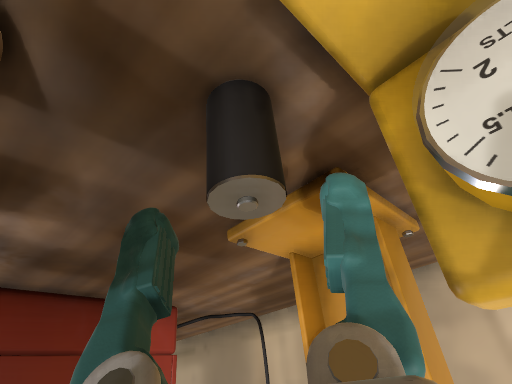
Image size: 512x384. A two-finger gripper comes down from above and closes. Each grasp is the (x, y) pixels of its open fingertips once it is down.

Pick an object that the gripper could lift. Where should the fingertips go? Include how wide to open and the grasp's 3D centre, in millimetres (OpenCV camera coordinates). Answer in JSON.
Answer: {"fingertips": [[182, 155], [302, 145]], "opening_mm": 56, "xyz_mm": [-6, -19, 141]}

